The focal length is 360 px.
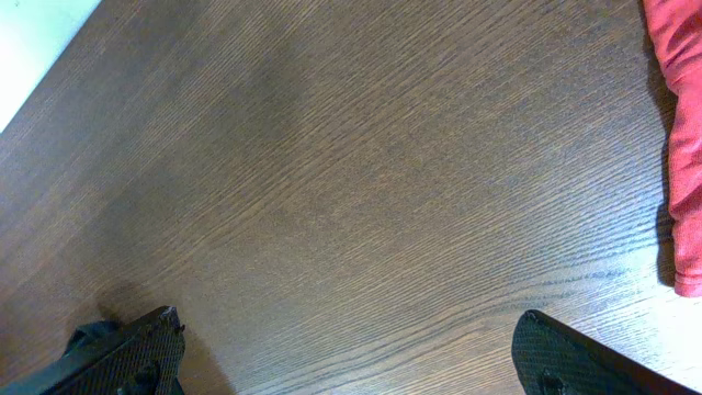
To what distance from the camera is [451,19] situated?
0.794ft

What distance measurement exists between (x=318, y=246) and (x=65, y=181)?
0.30m

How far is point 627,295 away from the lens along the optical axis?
0.772ft

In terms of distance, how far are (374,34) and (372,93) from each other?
4.2cm

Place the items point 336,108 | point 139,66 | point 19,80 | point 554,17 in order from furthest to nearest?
1. point 19,80
2. point 139,66
3. point 336,108
4. point 554,17

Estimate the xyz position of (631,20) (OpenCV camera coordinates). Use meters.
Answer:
(0.170, -0.105, 0.211)

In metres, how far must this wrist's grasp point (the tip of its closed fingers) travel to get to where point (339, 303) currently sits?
0.22

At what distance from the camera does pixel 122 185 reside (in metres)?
0.36

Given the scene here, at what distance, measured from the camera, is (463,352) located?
0.28m

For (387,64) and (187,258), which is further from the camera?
(187,258)

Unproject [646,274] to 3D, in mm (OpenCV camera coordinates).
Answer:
(195, 51, 230)

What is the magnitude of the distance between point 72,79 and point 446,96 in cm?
36.9

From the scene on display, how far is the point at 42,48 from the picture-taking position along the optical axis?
0.34 m

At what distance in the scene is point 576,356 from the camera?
0.232ft

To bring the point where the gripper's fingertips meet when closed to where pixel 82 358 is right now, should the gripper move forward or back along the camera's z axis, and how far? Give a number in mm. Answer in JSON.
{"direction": "back", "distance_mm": 31}

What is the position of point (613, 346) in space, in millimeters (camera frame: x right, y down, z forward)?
(184, 104, 243)

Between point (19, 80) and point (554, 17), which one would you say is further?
point (19, 80)

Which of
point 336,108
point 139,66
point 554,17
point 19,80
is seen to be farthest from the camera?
point 19,80

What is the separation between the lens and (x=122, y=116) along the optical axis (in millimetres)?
347

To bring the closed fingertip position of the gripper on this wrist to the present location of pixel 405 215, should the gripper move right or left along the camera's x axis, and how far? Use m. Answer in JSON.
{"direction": "right", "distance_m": 0.044}

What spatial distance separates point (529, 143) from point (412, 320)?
160 mm

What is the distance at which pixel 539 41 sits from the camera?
228 millimetres

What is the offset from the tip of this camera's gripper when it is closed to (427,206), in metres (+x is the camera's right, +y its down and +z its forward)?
(0.060, -0.027, 0.173)

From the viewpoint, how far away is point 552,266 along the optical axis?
0.25m

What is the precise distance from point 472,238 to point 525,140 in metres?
0.08
